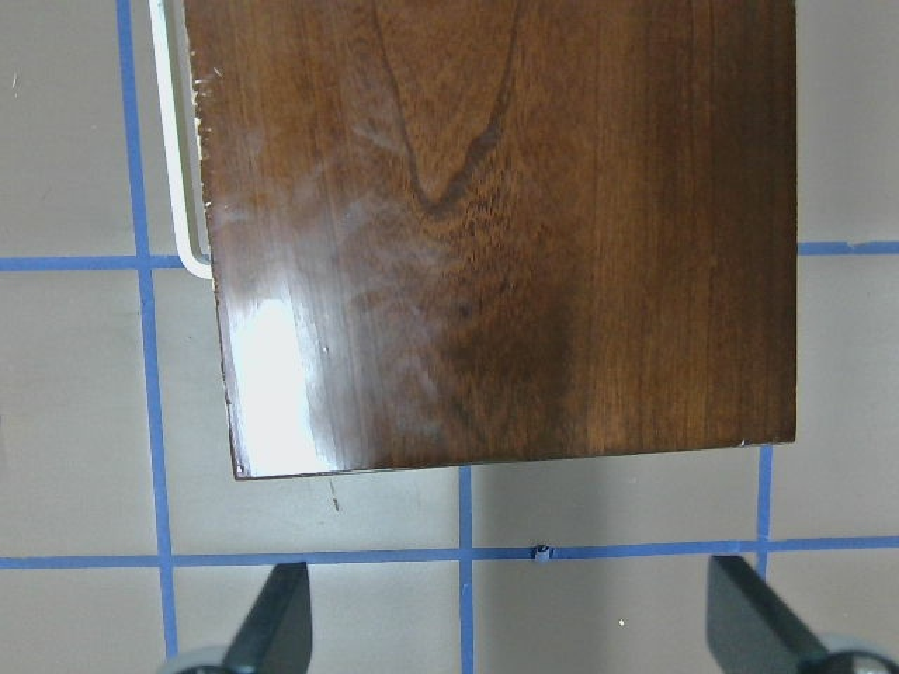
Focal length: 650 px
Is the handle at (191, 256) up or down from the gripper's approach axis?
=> up
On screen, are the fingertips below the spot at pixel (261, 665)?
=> no
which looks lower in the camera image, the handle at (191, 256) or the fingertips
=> the fingertips
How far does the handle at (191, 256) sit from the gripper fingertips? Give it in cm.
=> 25.3
